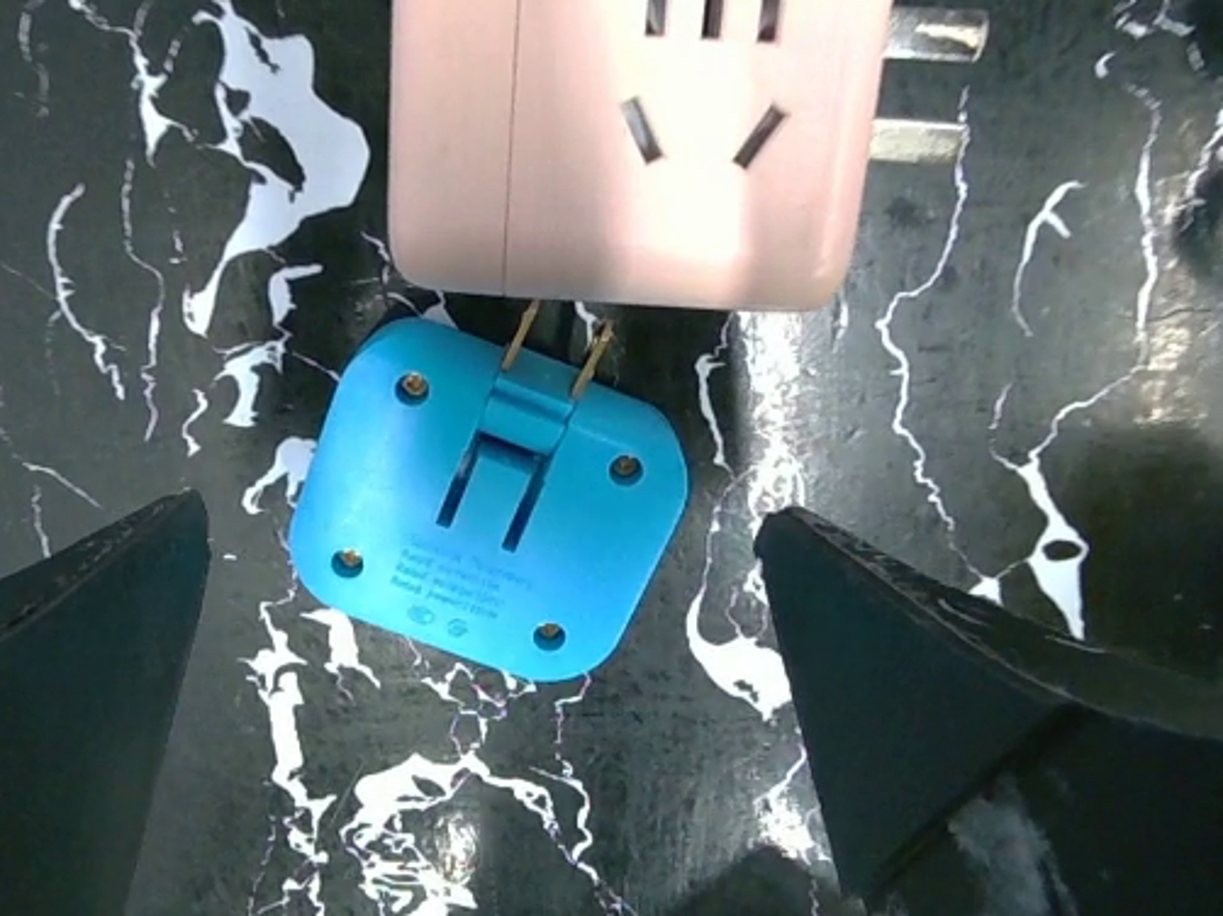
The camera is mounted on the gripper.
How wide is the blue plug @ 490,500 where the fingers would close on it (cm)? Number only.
6.4
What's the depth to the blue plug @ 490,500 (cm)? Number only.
16.9
